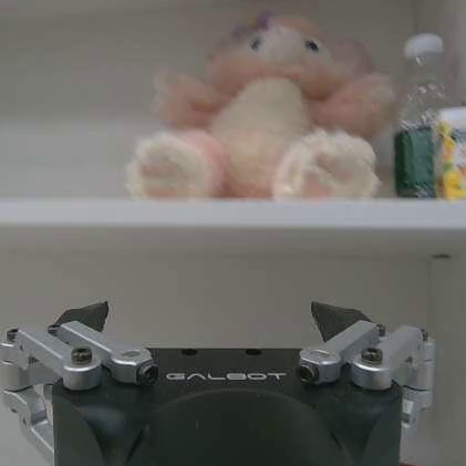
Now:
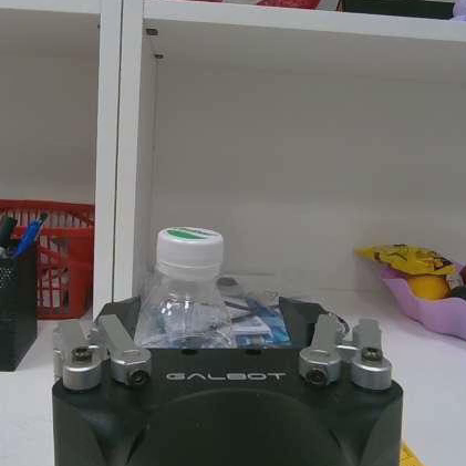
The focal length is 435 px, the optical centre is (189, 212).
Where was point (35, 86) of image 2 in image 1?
[306, 296]
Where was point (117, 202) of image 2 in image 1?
out of view
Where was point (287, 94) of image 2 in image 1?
out of view
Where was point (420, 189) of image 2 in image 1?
out of view
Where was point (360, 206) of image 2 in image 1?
out of view
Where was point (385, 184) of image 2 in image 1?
out of view
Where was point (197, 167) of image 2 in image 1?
out of view
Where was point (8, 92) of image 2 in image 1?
[270, 304]
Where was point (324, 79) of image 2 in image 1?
out of view
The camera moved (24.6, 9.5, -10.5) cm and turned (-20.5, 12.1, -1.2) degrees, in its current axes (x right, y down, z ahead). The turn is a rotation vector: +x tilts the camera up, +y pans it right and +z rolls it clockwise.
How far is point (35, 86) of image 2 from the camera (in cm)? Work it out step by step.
In image 1: (306, 296)
Lens distortion: small
Corrected for the turn = (306, 296) rotated by (20.5, -12.1, 1.2) degrees = (210, 139)
Shift in x = 210 − 35 = 175 px
Pixels from centre = 210 − 189 = 21 px
Depth = (focal length × move right − pixels from centre × move ahead) / shift = (435 × 24.6 − 21 × (-10.5)) / 175 = (10701 − (-220.5)) / 175 = 10921.5 / 175 = 62.4 cm
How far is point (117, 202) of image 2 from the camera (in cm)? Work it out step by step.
In image 1: out of view, so can't triangulate
Depth ≈ 41.5 cm
